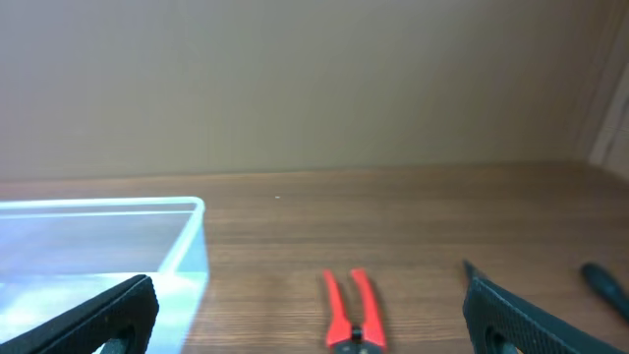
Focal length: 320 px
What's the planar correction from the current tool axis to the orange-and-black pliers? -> Right by 3.3 cm / down by 17.1 cm.
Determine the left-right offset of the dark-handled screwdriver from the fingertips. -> Right by 29.6 cm.
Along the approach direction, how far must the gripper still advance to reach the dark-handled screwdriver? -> 18.0 cm.
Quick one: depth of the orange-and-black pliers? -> 27.4 cm.
